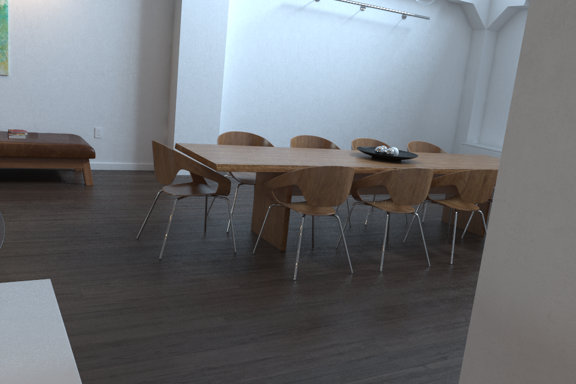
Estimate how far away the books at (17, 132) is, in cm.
609.7
